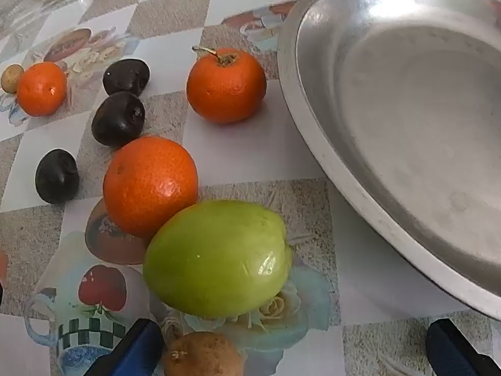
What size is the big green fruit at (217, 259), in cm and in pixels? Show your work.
Physical size ≈ 3.8 cm
Edge pixels: (217, 199), (217, 319)
Size in pixels = 319 - 199 = 120 px
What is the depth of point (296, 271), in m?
0.12
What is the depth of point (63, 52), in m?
0.18
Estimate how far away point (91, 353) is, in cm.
10.8
